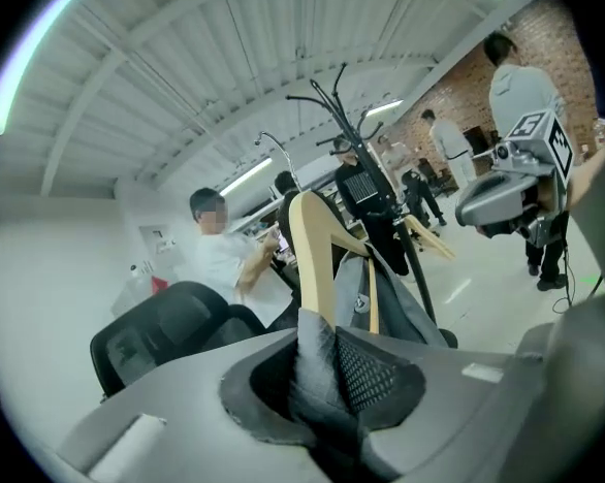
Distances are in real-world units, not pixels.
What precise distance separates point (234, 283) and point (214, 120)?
2.012 metres

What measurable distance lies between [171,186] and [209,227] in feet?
7.277

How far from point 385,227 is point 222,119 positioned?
7.587 feet

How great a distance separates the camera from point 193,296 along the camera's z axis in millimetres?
319

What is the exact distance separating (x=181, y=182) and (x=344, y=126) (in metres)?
2.767

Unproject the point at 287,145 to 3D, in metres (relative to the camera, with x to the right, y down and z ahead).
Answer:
(-0.331, -2.044, 2.978)

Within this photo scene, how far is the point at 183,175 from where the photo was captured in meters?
2.054

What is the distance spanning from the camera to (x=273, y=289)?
2.728 ft

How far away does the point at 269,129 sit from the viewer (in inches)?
89.65

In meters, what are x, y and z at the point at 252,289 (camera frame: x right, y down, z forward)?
(-0.259, 0.247, 0.767)

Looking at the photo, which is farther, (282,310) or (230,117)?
(230,117)

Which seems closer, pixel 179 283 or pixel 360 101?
pixel 179 283

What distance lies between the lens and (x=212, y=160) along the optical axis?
218.9 centimetres

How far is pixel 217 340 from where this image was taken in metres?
0.333

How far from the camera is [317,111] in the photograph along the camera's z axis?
235.6cm

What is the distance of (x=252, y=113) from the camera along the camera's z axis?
1570 millimetres

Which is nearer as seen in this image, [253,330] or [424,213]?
[253,330]
